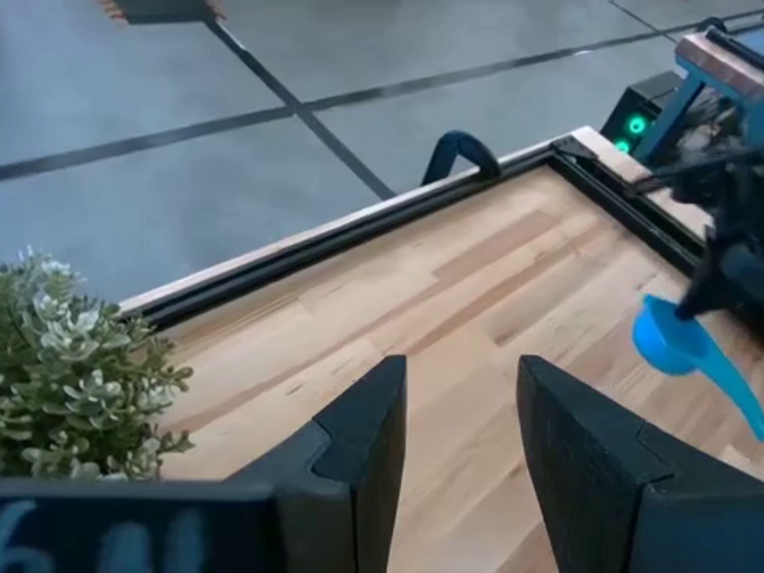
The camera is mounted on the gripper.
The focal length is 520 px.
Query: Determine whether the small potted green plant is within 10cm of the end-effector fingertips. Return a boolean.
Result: false
